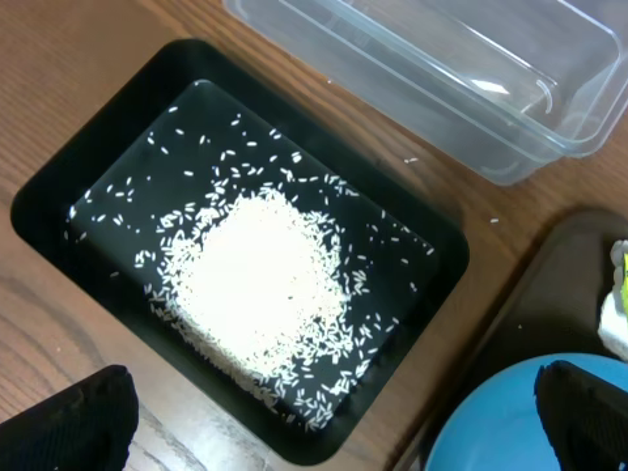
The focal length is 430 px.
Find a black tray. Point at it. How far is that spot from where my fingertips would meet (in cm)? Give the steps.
Where the fingertips would meet: at (330, 386), depth ≈ 9.5 cm
Black tray: at (187, 66), depth ≈ 33.1 cm
Forward = object depth - fingertip depth = 33.1 - 9.5 = 23.6 cm
Right of the fingertips ≈ -11.4 cm
Down from the fingertips ≈ -16.7 cm
Total distance = √(forward² + right² + down²) = √(23.6² + (-11.4)² + (-16.7)²) = 31.1 cm
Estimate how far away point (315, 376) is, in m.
0.304
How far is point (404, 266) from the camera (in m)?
0.323
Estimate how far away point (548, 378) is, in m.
0.087
